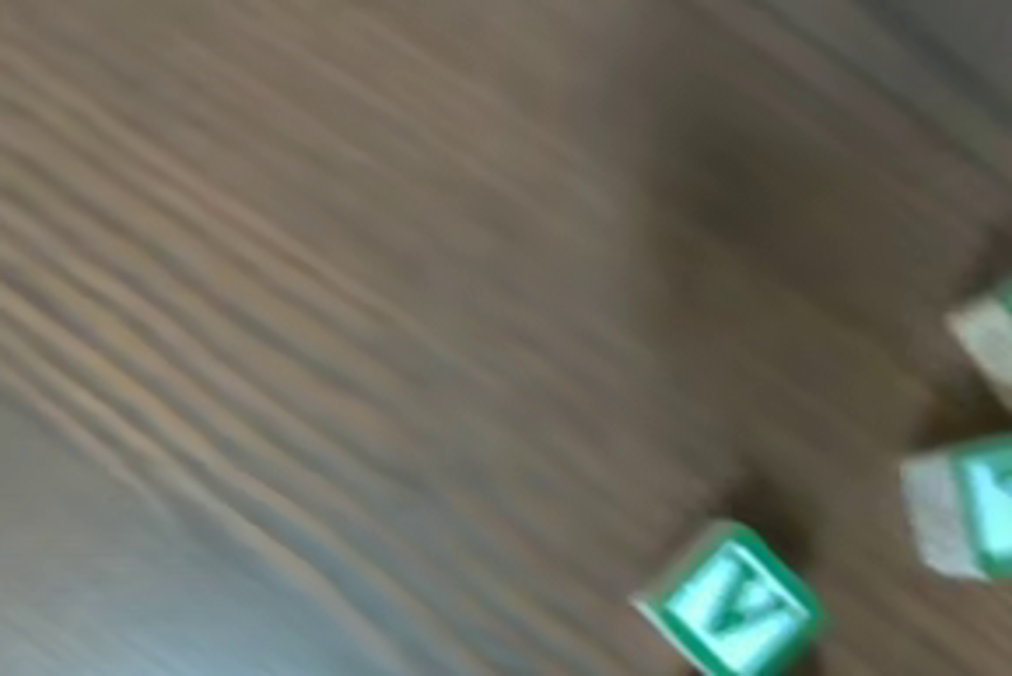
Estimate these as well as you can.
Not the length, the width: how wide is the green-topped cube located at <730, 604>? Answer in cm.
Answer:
About 3.5 cm.
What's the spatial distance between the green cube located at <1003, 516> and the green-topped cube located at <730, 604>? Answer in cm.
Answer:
About 6.7 cm.
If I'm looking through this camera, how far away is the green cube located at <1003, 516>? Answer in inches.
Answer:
About 10.4 in.
